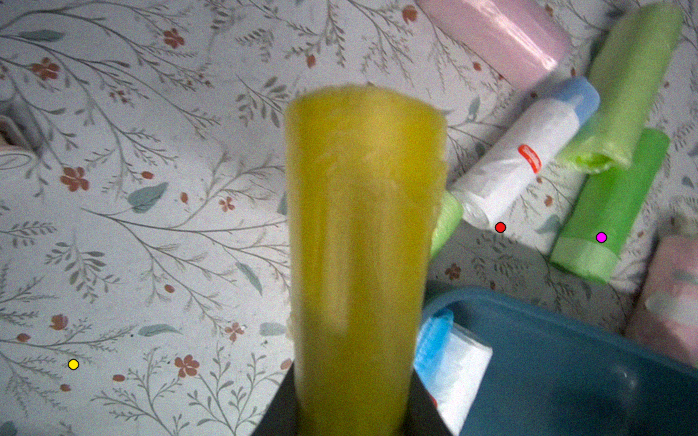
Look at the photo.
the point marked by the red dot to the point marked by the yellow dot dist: 387 millimeters
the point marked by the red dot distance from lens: 250 millimeters
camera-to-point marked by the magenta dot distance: 225 millimeters
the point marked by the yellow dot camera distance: 191 millimeters
